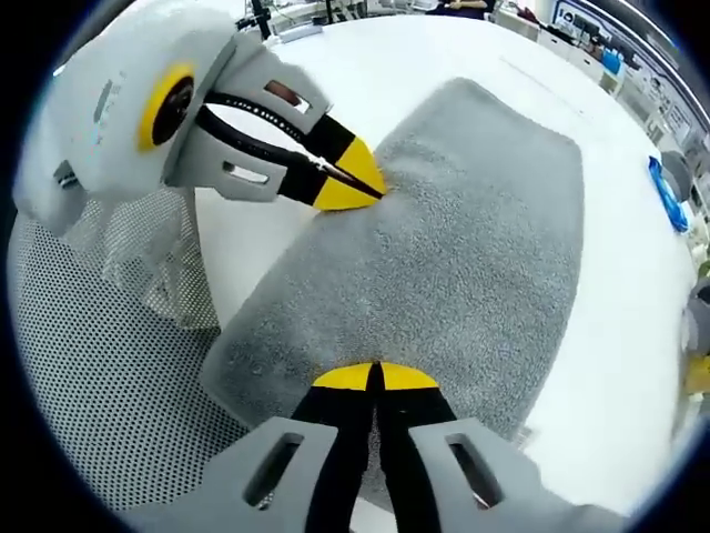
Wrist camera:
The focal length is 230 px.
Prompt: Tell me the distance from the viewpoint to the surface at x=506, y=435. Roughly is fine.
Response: 9 cm

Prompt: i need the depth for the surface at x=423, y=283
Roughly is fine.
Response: 13 cm

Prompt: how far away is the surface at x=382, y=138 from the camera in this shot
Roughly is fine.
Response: 19 cm

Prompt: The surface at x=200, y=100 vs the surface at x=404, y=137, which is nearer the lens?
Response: the surface at x=200, y=100

